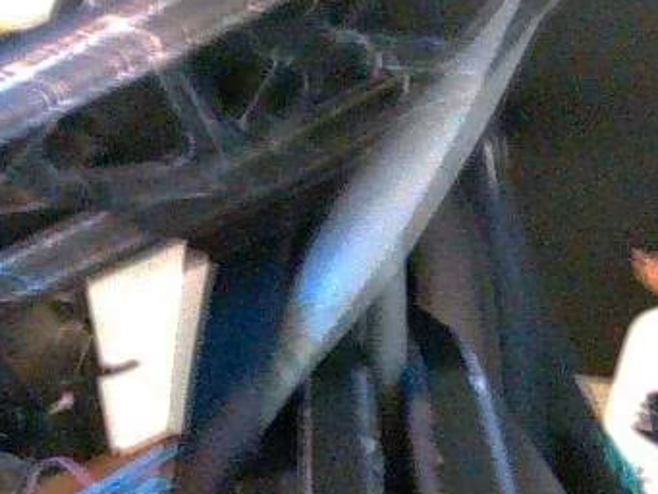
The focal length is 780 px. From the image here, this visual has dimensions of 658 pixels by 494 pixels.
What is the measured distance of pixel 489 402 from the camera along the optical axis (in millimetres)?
73

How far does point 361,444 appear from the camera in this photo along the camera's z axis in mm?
67

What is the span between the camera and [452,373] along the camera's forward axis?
0.074 m

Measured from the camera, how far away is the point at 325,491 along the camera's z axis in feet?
0.218

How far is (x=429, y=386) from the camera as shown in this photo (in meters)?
0.073
